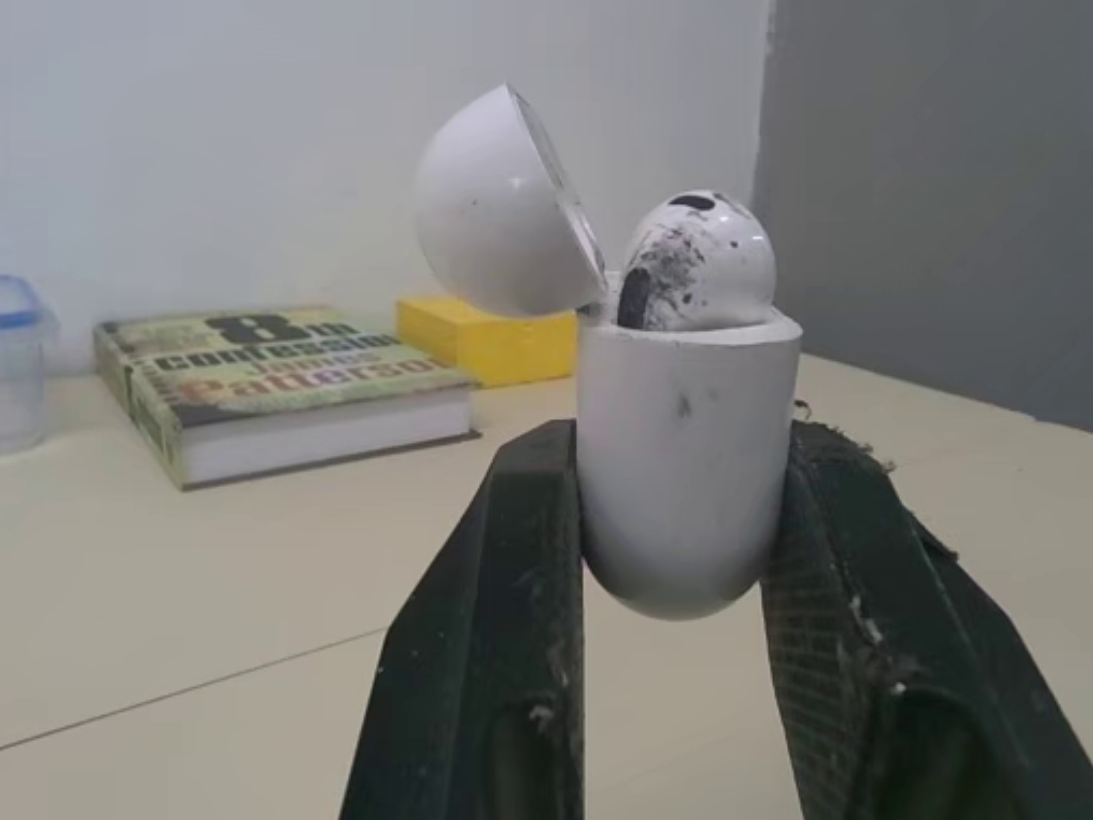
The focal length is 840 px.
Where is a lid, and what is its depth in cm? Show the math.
Pixel: (504, 235)
Opposite edges: (449, 121), (545, 313)
Size in the image = √((545 − 449)² + (313 − 121)²) = 215 px
Actual size ≈ 1.9 cm
Distance from the camera = focal length × actual size ÷ size in the image = 840 × 1.9 ÷ 215 = 7.4 cm
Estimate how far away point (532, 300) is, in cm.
7.6
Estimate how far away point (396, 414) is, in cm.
49.8
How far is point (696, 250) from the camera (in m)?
0.07
